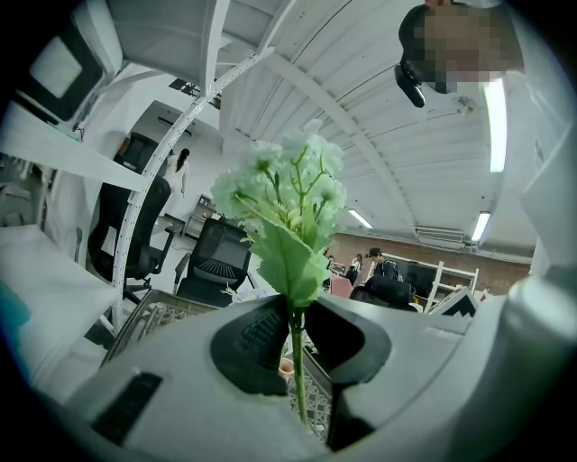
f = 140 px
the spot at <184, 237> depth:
10 ft
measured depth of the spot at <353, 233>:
15 ft
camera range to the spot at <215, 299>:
3 ft
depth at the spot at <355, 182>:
9 ft
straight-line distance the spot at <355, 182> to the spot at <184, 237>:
15 ft
